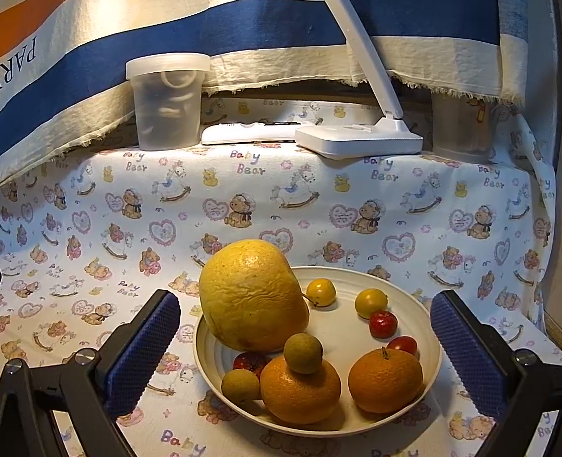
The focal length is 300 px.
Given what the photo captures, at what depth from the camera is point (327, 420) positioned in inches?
6.48

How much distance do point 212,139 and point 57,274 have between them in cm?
27.6

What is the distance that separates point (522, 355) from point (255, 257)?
0.168 m

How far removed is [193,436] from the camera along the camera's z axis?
15.7cm

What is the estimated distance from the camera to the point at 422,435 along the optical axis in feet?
0.487

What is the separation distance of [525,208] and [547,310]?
0.131 metres

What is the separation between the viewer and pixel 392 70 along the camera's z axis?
0.268 metres

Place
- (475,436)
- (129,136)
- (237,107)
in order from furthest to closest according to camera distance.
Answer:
(237,107) > (129,136) > (475,436)

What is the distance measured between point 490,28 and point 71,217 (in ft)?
1.720

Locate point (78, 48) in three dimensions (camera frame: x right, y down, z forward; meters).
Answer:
(-0.234, -0.192, 0.236)

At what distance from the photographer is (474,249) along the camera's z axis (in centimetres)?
27.6

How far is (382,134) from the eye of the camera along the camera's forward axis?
288 mm

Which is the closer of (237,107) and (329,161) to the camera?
(329,161)

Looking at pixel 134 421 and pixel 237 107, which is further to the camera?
pixel 237 107

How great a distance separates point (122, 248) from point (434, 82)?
0.395 metres

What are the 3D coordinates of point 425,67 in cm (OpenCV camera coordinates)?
(13.4, -15.0, 23.1)

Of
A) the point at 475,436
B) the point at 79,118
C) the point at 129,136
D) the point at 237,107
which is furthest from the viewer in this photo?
the point at 237,107

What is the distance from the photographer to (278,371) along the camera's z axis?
0.547ft

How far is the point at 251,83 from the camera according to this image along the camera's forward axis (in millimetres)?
318

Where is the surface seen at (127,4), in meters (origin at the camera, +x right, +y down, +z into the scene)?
(-0.196, -0.265, 0.257)

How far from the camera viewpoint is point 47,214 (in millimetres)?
344

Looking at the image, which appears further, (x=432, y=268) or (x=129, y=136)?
(x=129, y=136)

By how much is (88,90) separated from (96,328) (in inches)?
9.94
